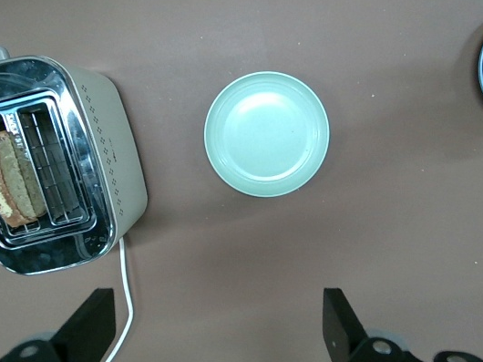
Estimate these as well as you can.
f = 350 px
From the jaws, how far left or right is the plate near column 267, row 123? A rough figure will do. right by 50 mm
Forward gap along the approach axis between gripper tips and the plate near column 267, row 123? A rough figure will do. about 420 mm
Given the gripper's current pointing direction, how far ahead of the fingertips is the slice near column 7, row 173? A rough figure will do. about 205 mm
How far left/right, up/down and in/out from the fingertips is the toaster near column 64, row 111? A rough figure will do. left by 190 mm, then up by 98 mm, then forward by 238 mm
Exercise: find the lateral displacement from the fingertips to the slice near column 7, row 173. A rough figure will do. left by 235 mm
As seen by the hand camera, should the hand move up or down to line up on the slice near column 7, row 173? up
